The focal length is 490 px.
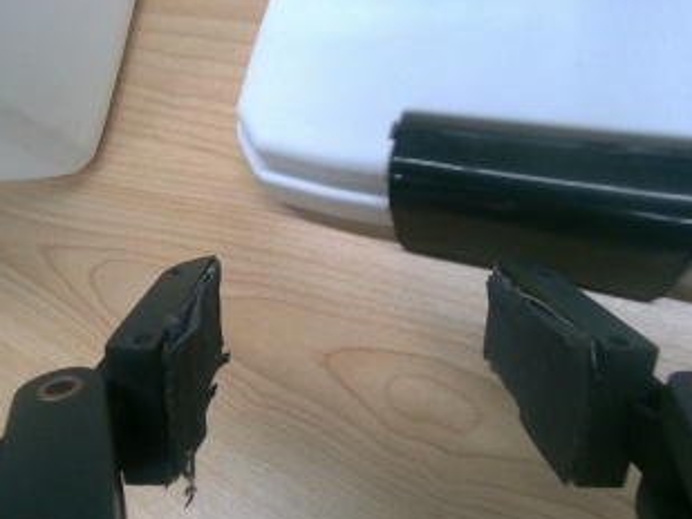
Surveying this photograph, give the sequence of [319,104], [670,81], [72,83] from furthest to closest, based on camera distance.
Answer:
[72,83], [319,104], [670,81]

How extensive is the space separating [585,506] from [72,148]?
0.20m

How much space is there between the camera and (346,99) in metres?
0.13

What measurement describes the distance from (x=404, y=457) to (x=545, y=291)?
2.81 inches

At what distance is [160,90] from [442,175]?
0.430ft

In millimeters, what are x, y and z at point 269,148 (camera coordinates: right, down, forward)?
(-22, -31, 137)

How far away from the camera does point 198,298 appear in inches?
3.30

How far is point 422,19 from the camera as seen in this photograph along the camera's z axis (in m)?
0.13

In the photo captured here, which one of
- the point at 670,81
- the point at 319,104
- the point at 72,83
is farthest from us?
the point at 72,83

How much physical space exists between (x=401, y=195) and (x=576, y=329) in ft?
0.20

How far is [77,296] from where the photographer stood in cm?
18.1

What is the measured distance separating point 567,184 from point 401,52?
5.5 cm

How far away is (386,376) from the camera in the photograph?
141mm

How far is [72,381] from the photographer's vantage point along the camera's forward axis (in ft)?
0.21

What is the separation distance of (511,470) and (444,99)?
0.10 meters

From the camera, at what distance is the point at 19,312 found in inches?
7.42

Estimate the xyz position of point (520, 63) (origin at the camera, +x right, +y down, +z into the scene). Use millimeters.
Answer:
(42, -47, 121)

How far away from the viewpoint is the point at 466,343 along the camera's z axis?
137 millimetres

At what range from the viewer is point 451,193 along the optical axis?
0.12m

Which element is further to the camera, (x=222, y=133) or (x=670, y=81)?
(x=222, y=133)

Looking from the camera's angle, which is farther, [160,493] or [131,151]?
[131,151]

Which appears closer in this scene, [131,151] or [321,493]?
[321,493]

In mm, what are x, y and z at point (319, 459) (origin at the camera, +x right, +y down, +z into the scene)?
(-8, 58, 141)
